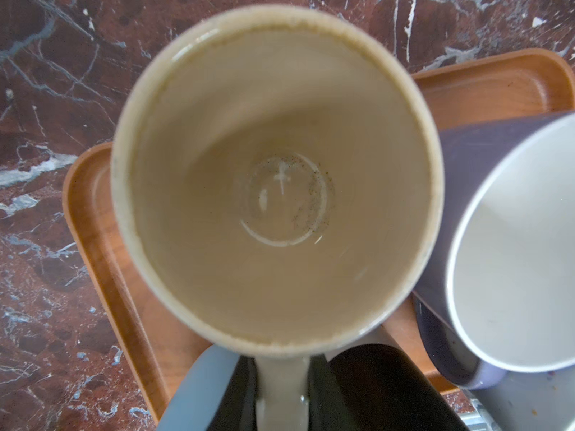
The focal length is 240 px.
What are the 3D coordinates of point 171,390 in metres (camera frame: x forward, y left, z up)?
(0.185, 0.090, -0.126)

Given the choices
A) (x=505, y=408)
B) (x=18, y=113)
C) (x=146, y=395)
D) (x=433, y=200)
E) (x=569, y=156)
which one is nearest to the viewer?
(x=433, y=200)

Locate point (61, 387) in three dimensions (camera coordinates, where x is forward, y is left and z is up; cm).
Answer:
(18.1, 17.2, -12.2)

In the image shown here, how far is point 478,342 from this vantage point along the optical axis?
0.090 m

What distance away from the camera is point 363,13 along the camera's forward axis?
0.139m

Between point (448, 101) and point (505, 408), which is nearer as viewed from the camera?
point (505, 408)

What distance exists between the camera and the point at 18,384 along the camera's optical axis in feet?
0.581

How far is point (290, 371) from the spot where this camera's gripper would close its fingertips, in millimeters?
25

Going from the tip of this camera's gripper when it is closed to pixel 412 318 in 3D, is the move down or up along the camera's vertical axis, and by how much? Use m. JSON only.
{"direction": "down", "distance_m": 0.023}

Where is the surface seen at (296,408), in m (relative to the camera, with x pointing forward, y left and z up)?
(0.067, -0.002, -0.050)

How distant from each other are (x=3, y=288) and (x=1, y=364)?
59 millimetres

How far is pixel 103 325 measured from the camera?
172 mm

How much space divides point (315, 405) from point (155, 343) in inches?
6.20

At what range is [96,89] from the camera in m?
0.136

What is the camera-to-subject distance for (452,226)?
0.248 feet

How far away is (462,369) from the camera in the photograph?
0.396 feet

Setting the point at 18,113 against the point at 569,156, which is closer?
the point at 569,156

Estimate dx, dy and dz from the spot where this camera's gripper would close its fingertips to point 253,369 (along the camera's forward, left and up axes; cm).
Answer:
(-2.1, 0.8, 0.7)

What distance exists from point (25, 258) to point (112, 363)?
0.296 feet

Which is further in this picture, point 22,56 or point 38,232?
point 38,232

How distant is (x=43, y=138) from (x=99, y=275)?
0.082m

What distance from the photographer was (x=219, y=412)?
6.0cm

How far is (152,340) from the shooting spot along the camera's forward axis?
0.173 metres

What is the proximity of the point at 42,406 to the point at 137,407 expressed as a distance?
0.230 ft

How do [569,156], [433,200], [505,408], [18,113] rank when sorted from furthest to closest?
[18,113]
[505,408]
[569,156]
[433,200]

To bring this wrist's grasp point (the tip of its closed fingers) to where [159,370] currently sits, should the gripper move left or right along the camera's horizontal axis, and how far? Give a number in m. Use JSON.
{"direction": "left", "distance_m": 0.094}
